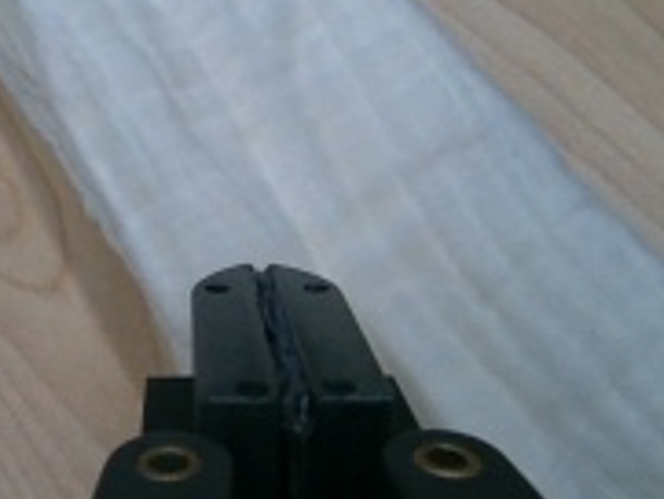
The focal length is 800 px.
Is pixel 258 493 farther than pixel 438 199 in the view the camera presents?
No

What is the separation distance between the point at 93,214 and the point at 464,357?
65 millimetres

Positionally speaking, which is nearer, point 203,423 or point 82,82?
point 203,423

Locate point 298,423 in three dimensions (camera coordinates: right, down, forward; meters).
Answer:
(-0.003, 0.017, 0.077)

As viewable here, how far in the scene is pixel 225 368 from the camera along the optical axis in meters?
0.079

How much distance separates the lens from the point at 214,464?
6.7 centimetres

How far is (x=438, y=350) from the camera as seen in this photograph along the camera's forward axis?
0.126 metres

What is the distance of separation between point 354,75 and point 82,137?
5.0 centimetres

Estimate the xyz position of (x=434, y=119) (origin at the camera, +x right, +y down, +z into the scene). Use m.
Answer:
(0.017, -0.023, 0.145)

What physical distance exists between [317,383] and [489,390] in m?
0.054

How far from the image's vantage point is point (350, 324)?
88 millimetres

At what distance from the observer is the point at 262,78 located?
146 millimetres

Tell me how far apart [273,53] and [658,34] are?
0.226ft

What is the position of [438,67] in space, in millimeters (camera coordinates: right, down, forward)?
(18, -33, 150)

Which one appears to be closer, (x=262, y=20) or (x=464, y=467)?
(x=464, y=467)

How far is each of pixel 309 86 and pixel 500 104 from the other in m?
0.033

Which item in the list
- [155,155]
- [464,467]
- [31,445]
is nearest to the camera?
[464,467]

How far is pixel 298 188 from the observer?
124 millimetres

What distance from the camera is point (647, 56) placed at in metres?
0.154

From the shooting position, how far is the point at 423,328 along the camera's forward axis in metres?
0.128

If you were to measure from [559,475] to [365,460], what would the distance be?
0.117 feet

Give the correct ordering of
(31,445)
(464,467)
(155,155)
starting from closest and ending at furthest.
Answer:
(464,467) → (31,445) → (155,155)

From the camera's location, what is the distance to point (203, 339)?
0.084m
